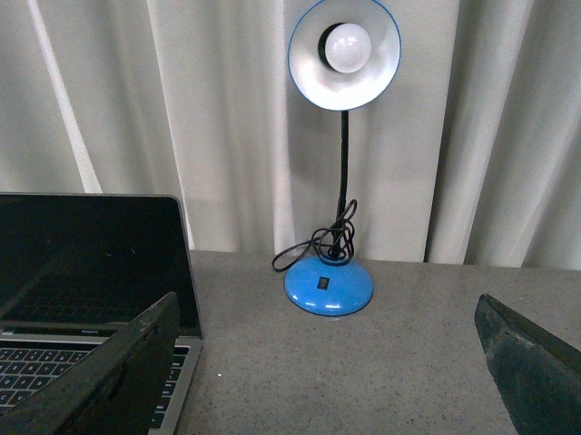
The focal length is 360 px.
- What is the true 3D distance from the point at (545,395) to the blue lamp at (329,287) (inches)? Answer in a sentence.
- Measured point to point, the point at (545,395) and the blue lamp at (329,287) are 18.3 in apart.
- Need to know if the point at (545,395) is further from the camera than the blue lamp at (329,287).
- no
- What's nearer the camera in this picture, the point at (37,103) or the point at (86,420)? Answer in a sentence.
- Of the point at (37,103) and the point at (86,420), the shallower in depth is the point at (86,420).
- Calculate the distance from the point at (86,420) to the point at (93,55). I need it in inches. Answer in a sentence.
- Measured in 3D, the distance from the point at (86,420) to the point at (93,55) is 22.7 in.
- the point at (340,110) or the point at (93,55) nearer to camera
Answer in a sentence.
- Between the point at (340,110) and the point at (93,55), the one that comes first in depth is the point at (340,110).
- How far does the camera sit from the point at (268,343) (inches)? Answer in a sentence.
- From where the picture was taken, the point at (268,343) is about 18.8 in away.
